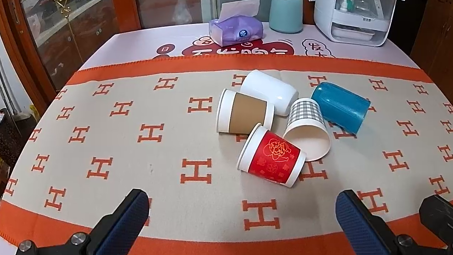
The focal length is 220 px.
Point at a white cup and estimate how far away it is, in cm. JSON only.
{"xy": [270, 90], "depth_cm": 38.1}
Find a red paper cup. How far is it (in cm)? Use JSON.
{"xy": [272, 160], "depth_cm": 27.7}
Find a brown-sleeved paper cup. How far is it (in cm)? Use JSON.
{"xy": [245, 112], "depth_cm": 33.8}
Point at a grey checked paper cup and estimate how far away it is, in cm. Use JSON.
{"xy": [308, 126], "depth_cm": 30.0}
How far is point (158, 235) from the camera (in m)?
0.257
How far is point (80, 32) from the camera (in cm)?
105.6
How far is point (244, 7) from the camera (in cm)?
56.2
